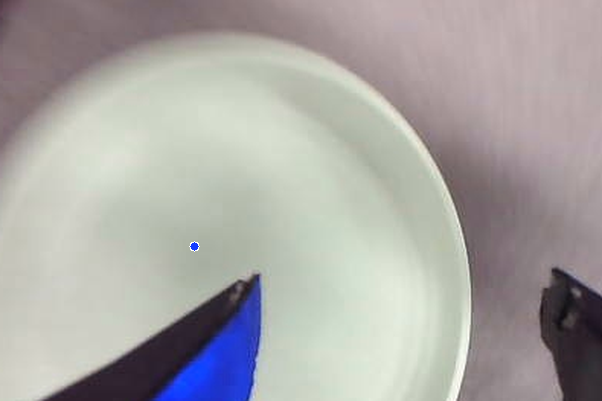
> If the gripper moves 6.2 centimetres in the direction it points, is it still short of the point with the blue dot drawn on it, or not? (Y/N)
Y
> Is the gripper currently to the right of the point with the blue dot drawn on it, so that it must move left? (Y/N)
Y
